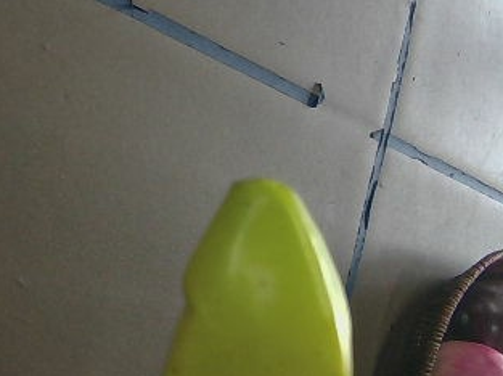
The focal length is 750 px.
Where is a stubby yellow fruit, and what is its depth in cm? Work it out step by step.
Position in the image: (259, 375)
Edges: (174, 346), (351, 346)
Size in pixels = 351 − 174 = 177 px
Real size ≈ 3.0 cm
Distance = focal length × real size / size in pixels = 750 × 3.0 / 177 = 12.7 cm
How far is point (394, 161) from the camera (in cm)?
61.1
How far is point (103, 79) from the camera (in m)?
0.421
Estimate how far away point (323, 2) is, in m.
0.540
